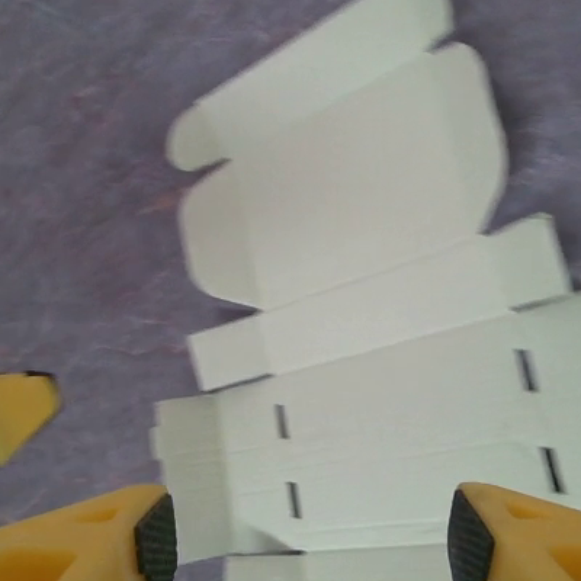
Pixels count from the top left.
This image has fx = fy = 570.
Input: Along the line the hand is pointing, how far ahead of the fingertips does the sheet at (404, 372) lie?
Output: 18.2 centimetres
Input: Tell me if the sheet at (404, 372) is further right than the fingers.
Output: Yes
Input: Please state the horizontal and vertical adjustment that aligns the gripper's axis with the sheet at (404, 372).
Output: 5.0 centimetres to the right, 9.5 centimetres down
